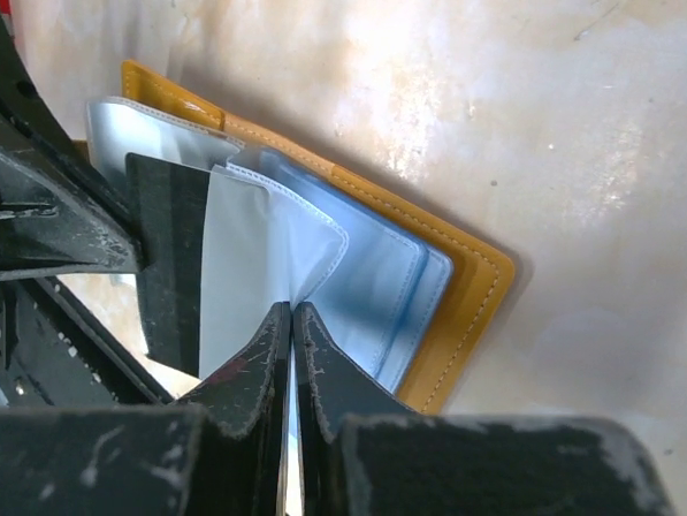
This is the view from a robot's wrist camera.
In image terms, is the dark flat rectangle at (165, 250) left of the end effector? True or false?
True
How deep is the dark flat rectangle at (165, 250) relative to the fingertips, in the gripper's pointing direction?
2.7cm
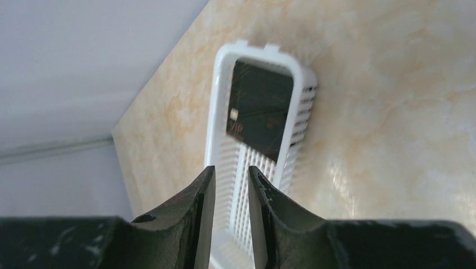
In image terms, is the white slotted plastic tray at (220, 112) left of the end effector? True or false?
True
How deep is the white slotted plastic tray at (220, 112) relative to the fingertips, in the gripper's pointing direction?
11.0cm
